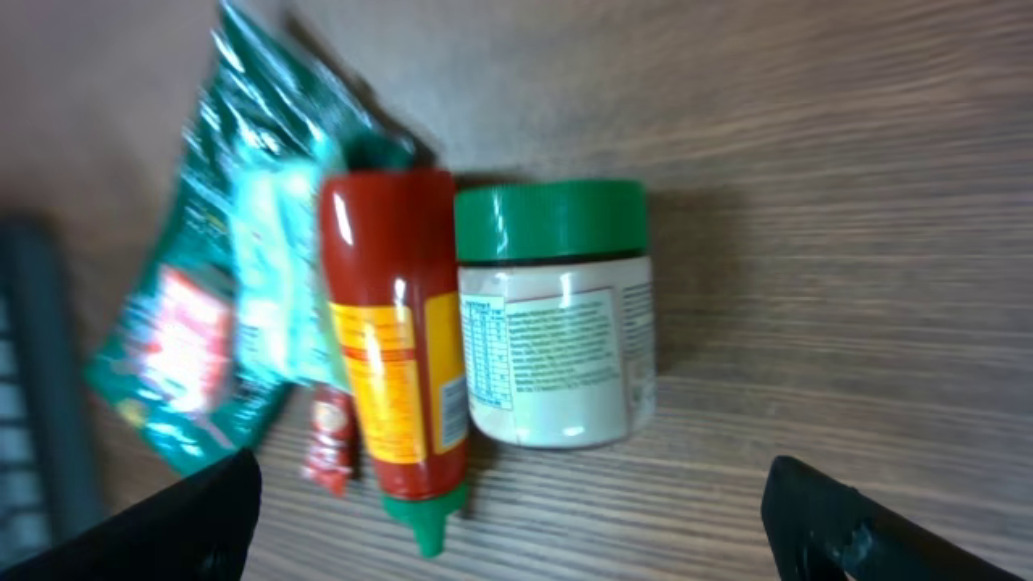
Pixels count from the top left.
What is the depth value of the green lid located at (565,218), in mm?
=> 154 mm.
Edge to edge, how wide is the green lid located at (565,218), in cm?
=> 2.1 cm.
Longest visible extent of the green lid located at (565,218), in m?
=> 0.061 m.
